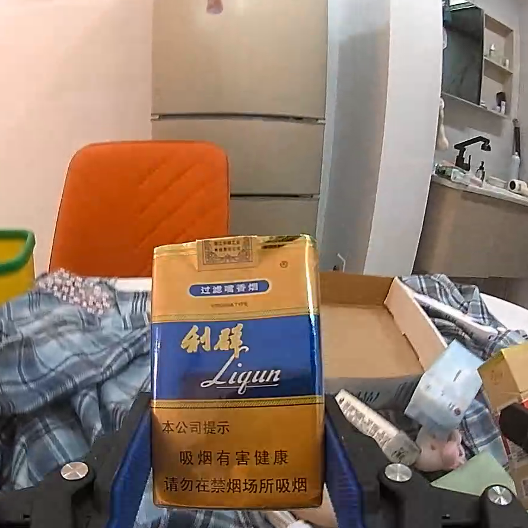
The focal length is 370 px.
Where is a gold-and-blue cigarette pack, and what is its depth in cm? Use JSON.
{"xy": [235, 306], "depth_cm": 10.8}
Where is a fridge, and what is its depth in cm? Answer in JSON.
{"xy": [238, 49], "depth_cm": 84.5}
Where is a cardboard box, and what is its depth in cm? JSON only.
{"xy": [525, 373], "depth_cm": 14.5}
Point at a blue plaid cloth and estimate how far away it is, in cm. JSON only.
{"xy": [18, 389], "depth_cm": 21.8}
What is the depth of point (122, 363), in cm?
31.1
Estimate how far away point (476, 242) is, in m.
1.312
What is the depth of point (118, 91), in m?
1.272
